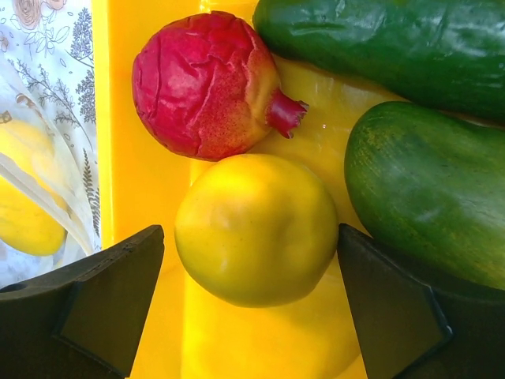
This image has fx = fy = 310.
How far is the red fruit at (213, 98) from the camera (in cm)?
12.4
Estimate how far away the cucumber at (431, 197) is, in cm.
10.3
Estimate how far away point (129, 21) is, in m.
0.140
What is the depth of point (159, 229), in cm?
14.4
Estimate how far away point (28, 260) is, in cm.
34.7
